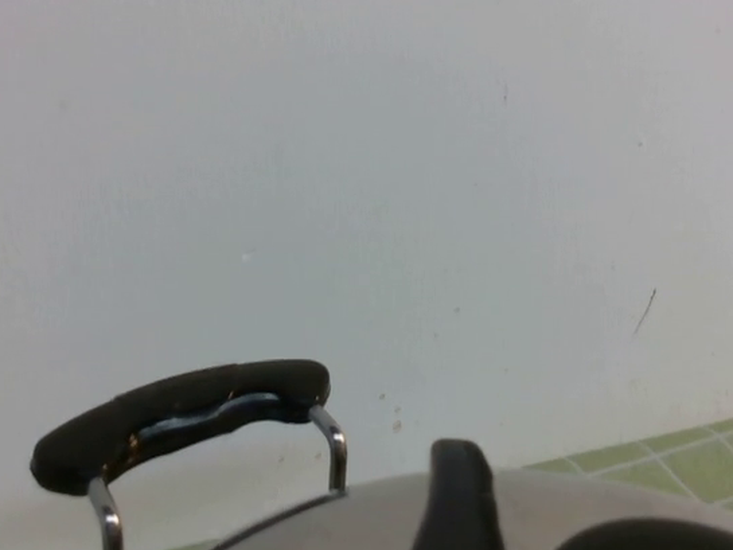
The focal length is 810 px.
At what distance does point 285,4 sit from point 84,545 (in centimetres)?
25.8

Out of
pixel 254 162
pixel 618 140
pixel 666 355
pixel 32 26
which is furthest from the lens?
pixel 666 355

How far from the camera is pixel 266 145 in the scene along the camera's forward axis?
33.0 cm

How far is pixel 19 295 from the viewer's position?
0.31m

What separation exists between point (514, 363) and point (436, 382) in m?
0.05

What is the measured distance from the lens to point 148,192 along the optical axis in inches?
12.51

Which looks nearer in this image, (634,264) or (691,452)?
(634,264)

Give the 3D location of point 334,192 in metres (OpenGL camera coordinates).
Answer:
(-0.014, 0.036, -0.351)

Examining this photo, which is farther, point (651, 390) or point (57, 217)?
point (651, 390)

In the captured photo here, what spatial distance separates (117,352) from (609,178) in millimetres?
249

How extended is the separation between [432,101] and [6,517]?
0.26 meters

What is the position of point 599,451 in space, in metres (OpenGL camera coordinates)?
(0.140, -0.107, -0.495)

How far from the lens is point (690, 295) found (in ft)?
1.53

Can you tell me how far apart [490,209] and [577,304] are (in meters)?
0.09

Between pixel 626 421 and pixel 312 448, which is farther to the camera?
pixel 626 421

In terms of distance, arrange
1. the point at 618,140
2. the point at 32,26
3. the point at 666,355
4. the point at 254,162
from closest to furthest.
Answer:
the point at 32,26 < the point at 254,162 < the point at 618,140 < the point at 666,355

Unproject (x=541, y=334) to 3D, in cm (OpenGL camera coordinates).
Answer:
(9.3, -3.2, -43.4)

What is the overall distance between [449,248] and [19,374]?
0.649 feet

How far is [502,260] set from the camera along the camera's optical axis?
403 mm

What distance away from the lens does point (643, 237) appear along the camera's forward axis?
435mm

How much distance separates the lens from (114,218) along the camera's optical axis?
31.7cm

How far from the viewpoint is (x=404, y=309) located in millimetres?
392

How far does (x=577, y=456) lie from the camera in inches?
19.25
